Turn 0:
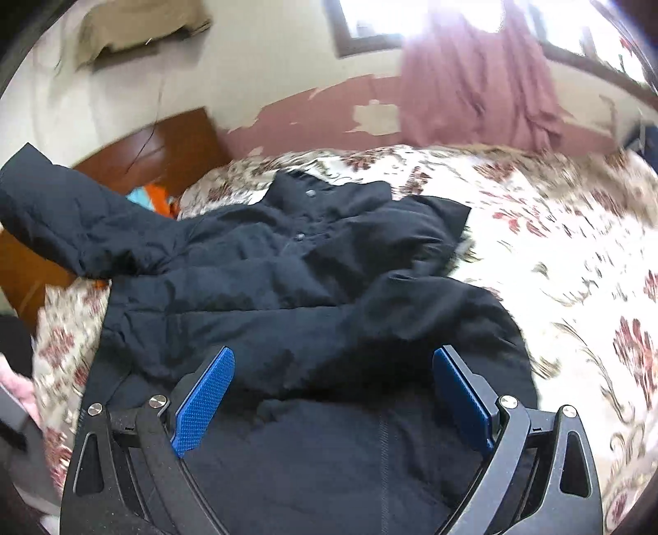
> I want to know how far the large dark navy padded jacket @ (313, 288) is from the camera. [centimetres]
27 cm.
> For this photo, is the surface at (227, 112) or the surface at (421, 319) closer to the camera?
The surface at (421, 319).
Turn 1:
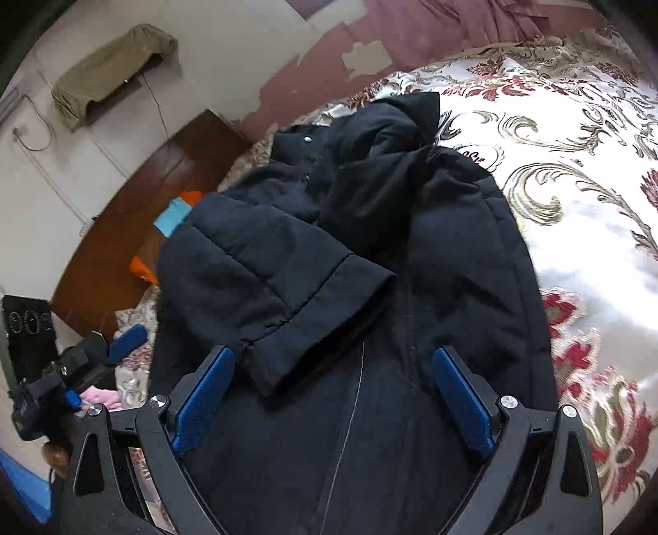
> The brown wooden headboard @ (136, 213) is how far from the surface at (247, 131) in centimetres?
85 cm.
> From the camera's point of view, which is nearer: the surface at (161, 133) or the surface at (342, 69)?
The surface at (342, 69).
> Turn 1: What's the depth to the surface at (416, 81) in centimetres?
48 cm.
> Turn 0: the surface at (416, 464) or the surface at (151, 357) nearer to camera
The surface at (416, 464).
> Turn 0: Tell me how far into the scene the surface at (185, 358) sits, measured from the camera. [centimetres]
22 cm.
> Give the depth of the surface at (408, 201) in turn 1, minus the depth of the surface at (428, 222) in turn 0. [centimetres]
-9 cm.
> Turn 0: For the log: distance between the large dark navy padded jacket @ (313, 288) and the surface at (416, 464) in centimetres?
20 cm.
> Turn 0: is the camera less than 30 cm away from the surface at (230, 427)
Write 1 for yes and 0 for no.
1
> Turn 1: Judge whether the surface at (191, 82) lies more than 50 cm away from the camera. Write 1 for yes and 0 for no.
1
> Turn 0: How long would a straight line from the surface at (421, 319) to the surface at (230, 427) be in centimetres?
18 cm.
